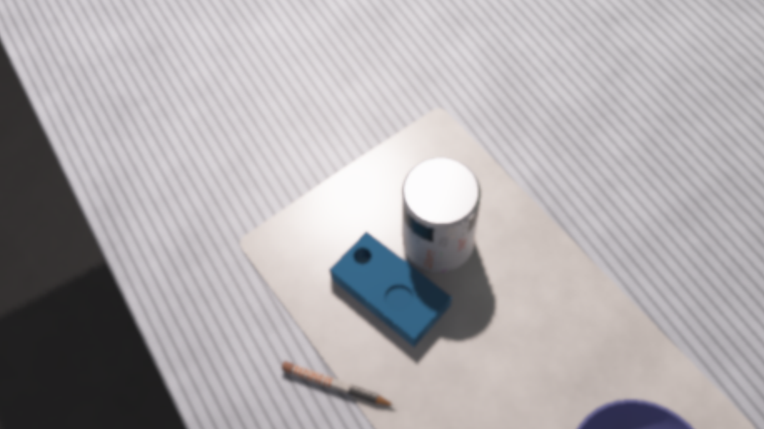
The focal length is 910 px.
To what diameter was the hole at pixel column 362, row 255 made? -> 1.9cm
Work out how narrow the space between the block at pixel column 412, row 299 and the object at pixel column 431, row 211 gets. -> 1.0cm
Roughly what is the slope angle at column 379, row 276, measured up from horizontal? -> 0°
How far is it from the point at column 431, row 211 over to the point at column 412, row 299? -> 10.4cm
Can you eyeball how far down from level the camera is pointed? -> 63°
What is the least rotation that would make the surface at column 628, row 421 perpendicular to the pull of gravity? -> 48°
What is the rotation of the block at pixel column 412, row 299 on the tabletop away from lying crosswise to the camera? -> 41°
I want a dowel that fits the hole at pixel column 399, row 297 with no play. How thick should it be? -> 2.8cm
